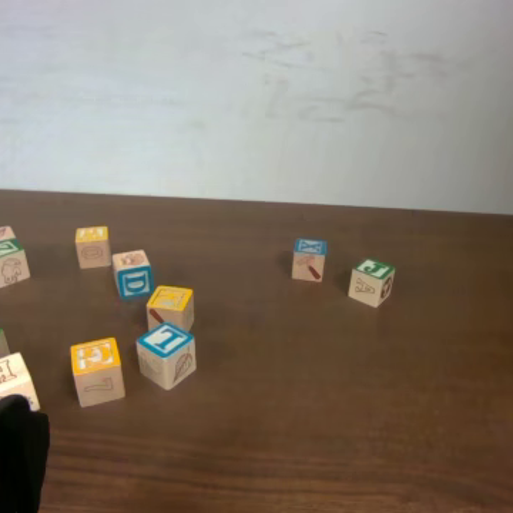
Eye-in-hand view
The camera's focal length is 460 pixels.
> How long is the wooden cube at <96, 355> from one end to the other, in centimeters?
4.0 cm
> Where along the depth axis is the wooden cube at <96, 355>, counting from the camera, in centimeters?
31.3 cm
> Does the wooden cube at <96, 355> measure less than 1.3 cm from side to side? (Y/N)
N
